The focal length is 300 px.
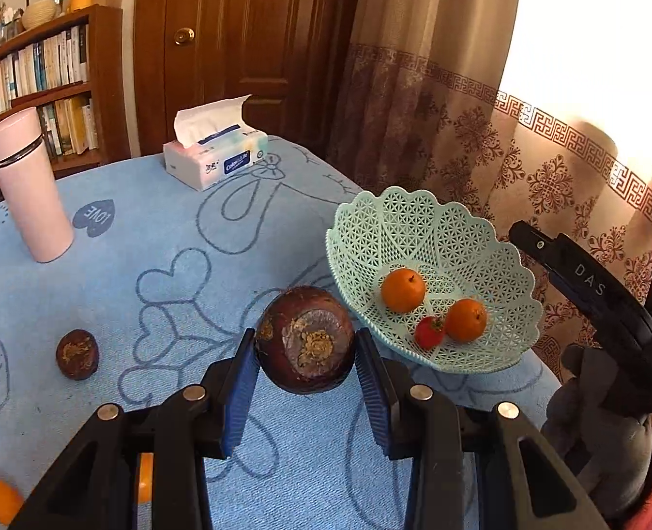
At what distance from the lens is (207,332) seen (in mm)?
214

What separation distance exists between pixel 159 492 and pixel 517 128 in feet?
2.228

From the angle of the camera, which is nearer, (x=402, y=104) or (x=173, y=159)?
(x=173, y=159)

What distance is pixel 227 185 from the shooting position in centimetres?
35.9

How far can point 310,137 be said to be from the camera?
1.163m

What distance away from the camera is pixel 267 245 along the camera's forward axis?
0.967 feet

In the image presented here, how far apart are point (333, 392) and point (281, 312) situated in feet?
0.400

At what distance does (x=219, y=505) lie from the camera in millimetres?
127

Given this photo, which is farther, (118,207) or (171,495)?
(118,207)

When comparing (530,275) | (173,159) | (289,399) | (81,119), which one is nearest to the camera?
(289,399)

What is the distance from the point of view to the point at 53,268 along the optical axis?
0.702ft

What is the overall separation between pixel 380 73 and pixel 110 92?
0.880 meters

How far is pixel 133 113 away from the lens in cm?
85.7

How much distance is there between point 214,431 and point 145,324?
0.183m

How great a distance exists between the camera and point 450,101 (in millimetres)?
676

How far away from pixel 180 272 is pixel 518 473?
0.272m

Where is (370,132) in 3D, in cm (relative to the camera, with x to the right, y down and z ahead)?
(13.4, -39.0, 81.3)

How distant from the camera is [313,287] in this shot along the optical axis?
0.115m

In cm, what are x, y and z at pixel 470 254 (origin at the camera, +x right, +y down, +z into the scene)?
(16.3, -1.1, 30.7)

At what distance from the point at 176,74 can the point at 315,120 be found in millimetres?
591

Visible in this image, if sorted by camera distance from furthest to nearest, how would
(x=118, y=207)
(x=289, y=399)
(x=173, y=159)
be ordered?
(x=173, y=159) > (x=118, y=207) > (x=289, y=399)

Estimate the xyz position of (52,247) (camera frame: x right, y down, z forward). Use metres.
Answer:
(-0.290, -0.018, 0.216)
